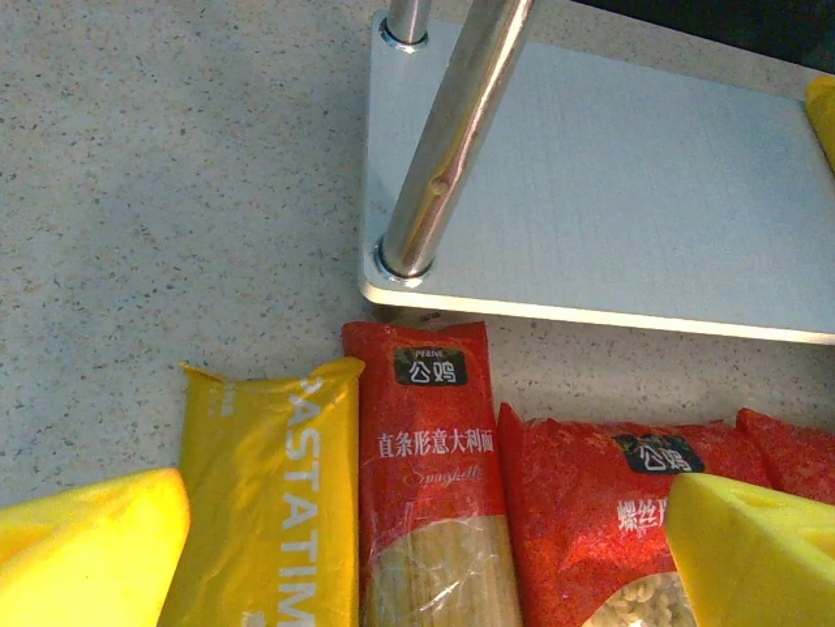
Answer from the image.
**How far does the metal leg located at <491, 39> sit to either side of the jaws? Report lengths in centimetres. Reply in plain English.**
For the fingers to line up with the metal leg located at <491, 39>, the hand should shift 1.9 cm to the right.

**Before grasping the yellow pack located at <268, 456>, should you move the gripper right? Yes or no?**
No.

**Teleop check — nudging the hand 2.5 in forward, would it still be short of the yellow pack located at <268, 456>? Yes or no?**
Yes.

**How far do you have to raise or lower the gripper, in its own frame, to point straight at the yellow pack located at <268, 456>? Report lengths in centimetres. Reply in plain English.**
In the gripper's own frame, the vertical correction needed to align with the yellow pack located at <268, 456> is 9.3 cm down.

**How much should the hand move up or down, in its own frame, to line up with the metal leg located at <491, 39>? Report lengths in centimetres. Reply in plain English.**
In the end effector's frame, the vertical correction needed to align with the metal leg located at <491, 39> is 7.7 cm up.

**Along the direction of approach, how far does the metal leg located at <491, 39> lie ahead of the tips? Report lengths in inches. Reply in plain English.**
The along-axis distance from the fingertips to the metal leg located at <491, 39> works out to 4.2 in.

